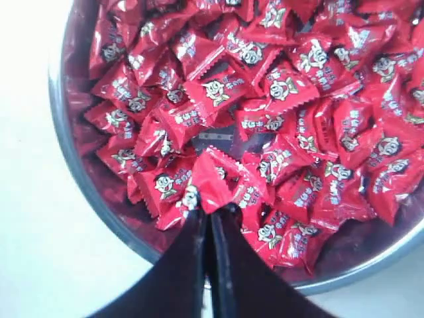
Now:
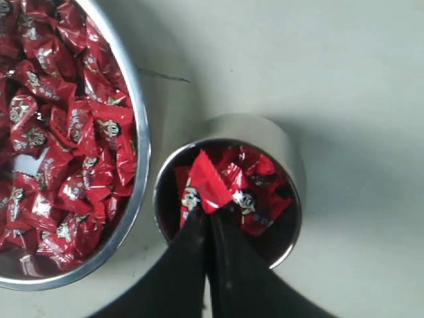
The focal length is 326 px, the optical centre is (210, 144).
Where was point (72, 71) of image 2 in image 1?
[365, 65]
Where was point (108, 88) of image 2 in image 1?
[406, 101]
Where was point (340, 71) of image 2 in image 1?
out of view
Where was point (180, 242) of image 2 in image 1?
on the gripper
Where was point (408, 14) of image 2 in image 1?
out of view
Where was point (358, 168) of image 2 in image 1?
out of view
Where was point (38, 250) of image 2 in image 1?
hidden
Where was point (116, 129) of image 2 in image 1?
[394, 148]
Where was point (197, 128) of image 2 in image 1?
out of view
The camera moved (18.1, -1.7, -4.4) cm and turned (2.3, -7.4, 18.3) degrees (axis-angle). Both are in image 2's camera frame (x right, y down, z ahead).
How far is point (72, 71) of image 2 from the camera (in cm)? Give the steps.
Same point in image 1: (365, 65)
Lens distortion: small
With the camera's turn undone = (365, 65) rotated by (-2.3, 7.4, -18.3) degrees = (384, 20)
Parallax in x = 384 - 72 = 312 px
Pixels from centre = 384 - 210 = 174 px
Depth = (focal length * move right - pixels from centre * move ahead) / parallax = (326 * 18.1 - 174 * (-4.4)) / 312 = (5900.6 - (-765.6)) / 312 = 6666.2 / 312 = 21.4 cm
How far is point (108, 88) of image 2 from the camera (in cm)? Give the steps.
Same point in image 1: (406, 101)
Lens distortion: small
With the camera's turn undone = (406, 101) rotated by (-2.3, 7.4, -18.3) degrees = (441, 40)
Parallax in x = 441 - 108 = 333 px
Pixels from centre = 441 - 210 = 231 px
Depth = (focal length * move right - pixels from centre * move ahead) / parallax = (326 * 18.1 - 231 * (-4.4)) / 333 = (5900.6 - (-1016.4)) / 333 = 6917 / 333 = 20.8 cm
